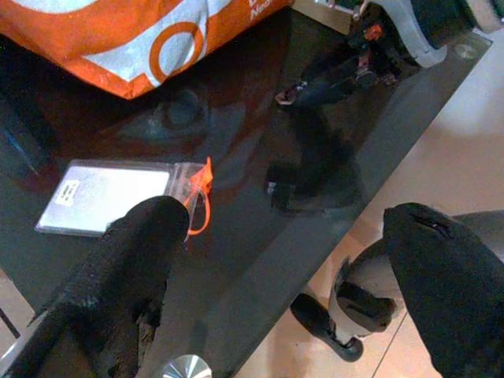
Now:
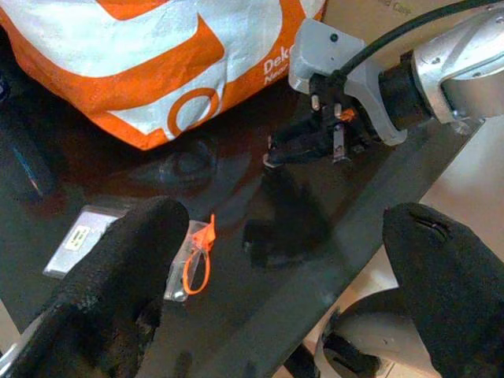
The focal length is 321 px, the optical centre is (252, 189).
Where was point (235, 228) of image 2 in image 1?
[233, 170]
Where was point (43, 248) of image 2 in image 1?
[32, 206]
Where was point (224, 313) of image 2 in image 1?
[228, 255]
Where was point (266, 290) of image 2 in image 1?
[271, 229]
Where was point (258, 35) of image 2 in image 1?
out of view
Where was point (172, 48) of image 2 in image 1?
out of view
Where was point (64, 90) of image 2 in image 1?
[29, 34]
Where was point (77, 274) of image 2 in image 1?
on the gripper
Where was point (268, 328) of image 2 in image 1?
[276, 267]
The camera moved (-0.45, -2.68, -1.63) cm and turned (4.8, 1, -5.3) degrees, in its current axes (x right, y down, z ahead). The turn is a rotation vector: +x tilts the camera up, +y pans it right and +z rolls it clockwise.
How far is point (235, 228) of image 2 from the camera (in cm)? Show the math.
In image 1: (233, 170)
Lens distortion: small
With the camera's turn undone = (233, 170) rotated by (-4.8, -1, 5.3) degrees = (228, 195)
Shift in y = 195 - 228 = -33 px
Pixels from centre = 195 - 189 = 6 px
Depth = (focal length * move down - pixels from centre * move ahead) / shift = (321 * (-2.68) - 6 * (-1.63)) / (-33) = (-860.28 - (-9.78)) / (-33) = -850.5 / (-33) = 25.8 cm
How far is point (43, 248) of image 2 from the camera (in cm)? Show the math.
In image 1: (32, 206)
Lens distortion: small
With the camera's turn undone = (32, 206) rotated by (-4.8, -1, 5.3) degrees = (21, 212)
Shift in y = 212 - 248 = -36 px
Pixels from centre = 212 - 189 = 23 px
Depth = (focal length * move down - pixels from centre * move ahead) / shift = (321 * (-2.68) - 23 * (-1.63)) / (-36) = (-860.28 - (-37.49)) / (-36) = -822.79 / (-36) = 22.9 cm
